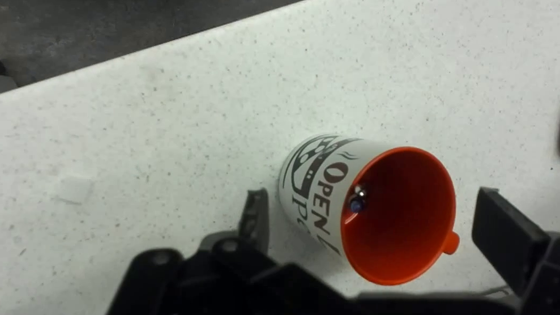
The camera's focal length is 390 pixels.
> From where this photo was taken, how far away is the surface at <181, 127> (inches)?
approximately 10.4 in
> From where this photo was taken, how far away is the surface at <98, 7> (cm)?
approximately 103.2 cm
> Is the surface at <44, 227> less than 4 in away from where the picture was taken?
no
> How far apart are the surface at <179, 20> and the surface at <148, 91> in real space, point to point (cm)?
approximately 93.3 cm
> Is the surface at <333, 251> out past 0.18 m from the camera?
yes
